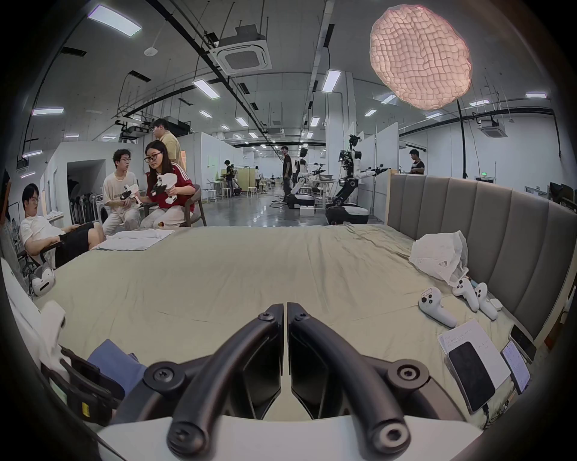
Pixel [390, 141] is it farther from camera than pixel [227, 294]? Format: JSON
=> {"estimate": true}
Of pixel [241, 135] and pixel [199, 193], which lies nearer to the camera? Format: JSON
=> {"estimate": "pixel [199, 193]"}
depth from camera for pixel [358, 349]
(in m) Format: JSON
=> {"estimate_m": 0.26}
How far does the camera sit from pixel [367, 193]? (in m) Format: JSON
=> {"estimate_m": 3.59}
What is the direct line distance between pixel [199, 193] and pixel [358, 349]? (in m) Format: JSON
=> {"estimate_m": 1.76}
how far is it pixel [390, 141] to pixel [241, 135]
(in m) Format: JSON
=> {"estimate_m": 6.63}
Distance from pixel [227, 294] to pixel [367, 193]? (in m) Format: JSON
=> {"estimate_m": 3.87}
